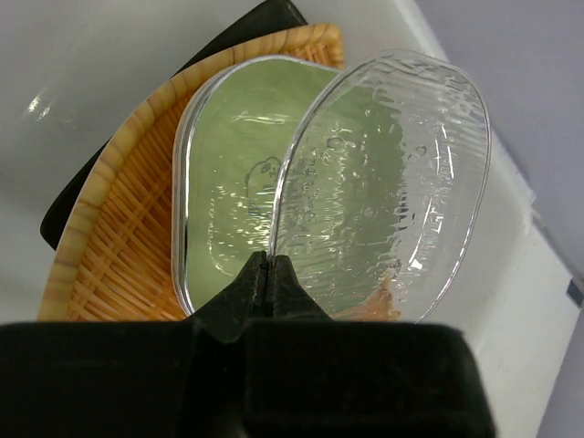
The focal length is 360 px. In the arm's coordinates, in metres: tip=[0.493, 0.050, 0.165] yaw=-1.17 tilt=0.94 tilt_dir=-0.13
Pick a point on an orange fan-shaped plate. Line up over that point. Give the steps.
Orange fan-shaped plate: pixel (109, 246)
Where the gripper would land: (235, 249)
Error right in the picture: about -0.056 m
Error up in the picture: about 0.006 m
Picture right, in the arm's axes = (cos(yaw), sin(yaw)) = (cos(-1.17), sin(-1.17)) = (0.390, -0.921)
Picture up, in the arm's axes = (-sin(yaw), cos(yaw)) = (0.921, 0.390)
Move = error right * picture right + error up * picture up = -0.056 * (0.390, -0.921) + 0.006 * (0.921, 0.390) = (-0.016, 0.054) m
Target = tip + move = (0.493, 0.050) + (-0.016, 0.054) = (0.477, 0.104) m
Length of the move = sqrt((-0.016)^2 + 0.054^2) = 0.056 m
Lined up before the move (within 0.02 m)? 0.056 >= 0.02, so no
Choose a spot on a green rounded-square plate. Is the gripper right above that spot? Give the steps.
Green rounded-square plate: pixel (229, 173)
Where the gripper would land: (235, 249)
Error right in the picture: about -0.001 m
Error up in the picture: about 0.038 m
Picture right, in the arm's axes = (cos(yaw), sin(yaw)) = (cos(-1.17), sin(-1.17)) = (0.390, -0.921)
Picture up, in the arm's axes = (-sin(yaw), cos(yaw)) = (0.921, 0.390)
Move = error right * picture right + error up * picture up = -0.001 * (0.390, -0.921) + 0.038 * (0.921, 0.390) = (0.035, 0.016) m
Target = tip + move = (0.493, 0.050) + (0.035, 0.016) = (0.528, 0.066) m
Length of the move = sqrt(0.035^2 + 0.016^2) = 0.038 m
Lined up (within 0.02 m)? 0.038 >= 0.02, so no
